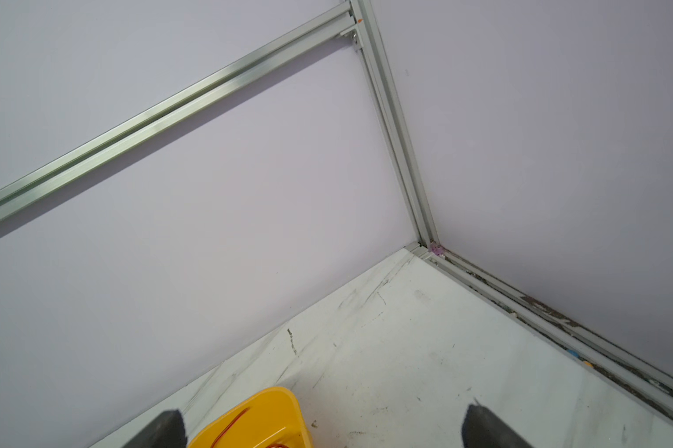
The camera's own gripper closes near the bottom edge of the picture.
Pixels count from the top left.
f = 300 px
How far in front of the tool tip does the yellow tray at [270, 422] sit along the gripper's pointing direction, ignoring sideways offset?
19.0 centimetres
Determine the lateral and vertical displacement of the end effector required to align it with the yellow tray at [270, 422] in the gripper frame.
6.1 centimetres left, 26.8 centimetres down
